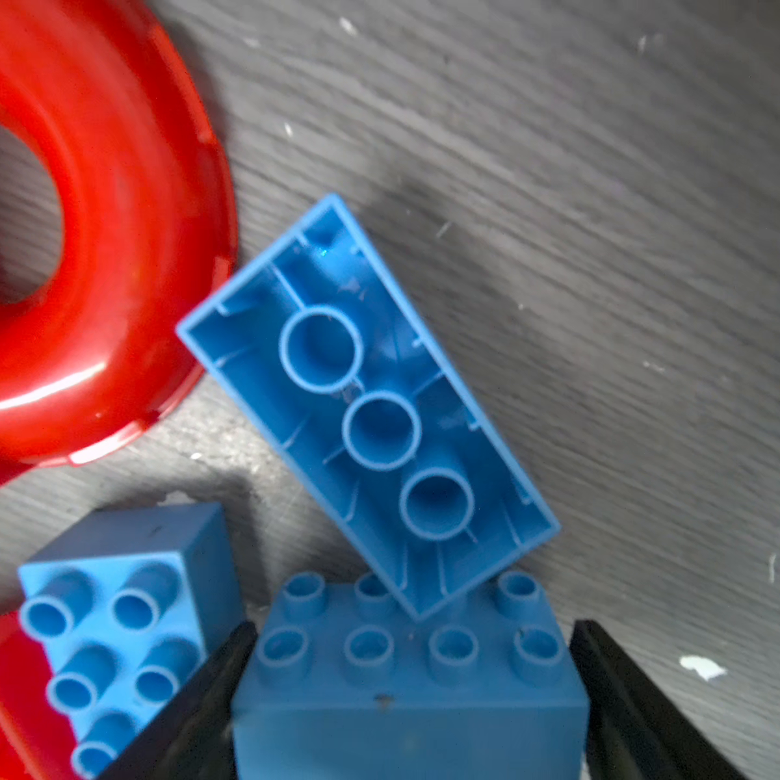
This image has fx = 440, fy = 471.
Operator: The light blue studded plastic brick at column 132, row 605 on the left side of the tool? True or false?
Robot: True.
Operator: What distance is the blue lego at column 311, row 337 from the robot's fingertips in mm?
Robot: It's 65mm.
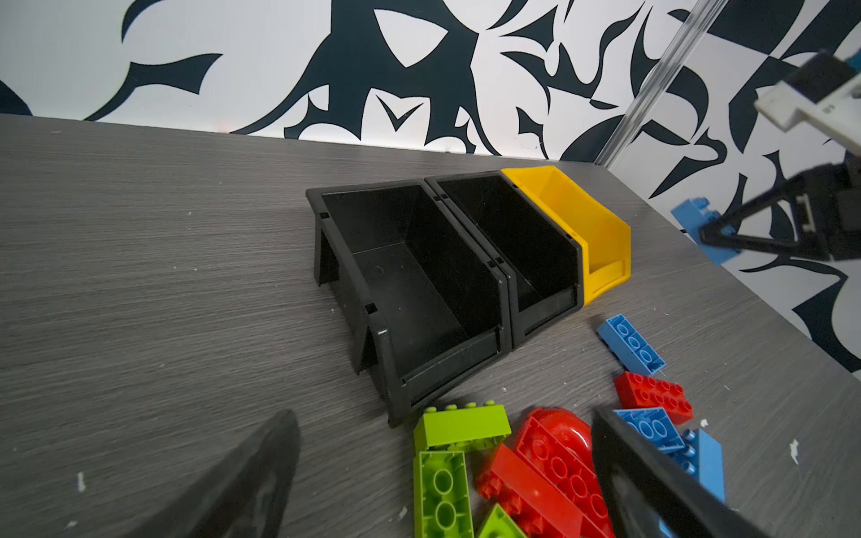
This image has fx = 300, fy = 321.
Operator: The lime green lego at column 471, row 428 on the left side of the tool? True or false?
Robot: False.
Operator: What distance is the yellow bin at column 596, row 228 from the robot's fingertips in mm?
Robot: It's 405mm.
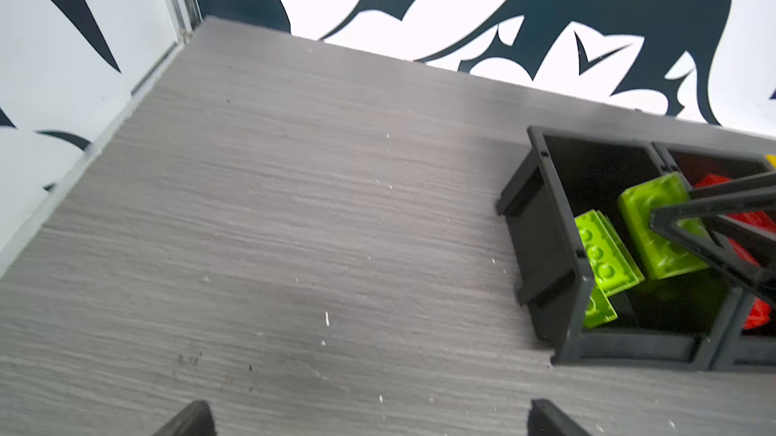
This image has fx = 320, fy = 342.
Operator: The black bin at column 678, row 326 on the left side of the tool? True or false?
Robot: False.
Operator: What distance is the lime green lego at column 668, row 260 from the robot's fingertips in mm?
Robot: It's 275mm.
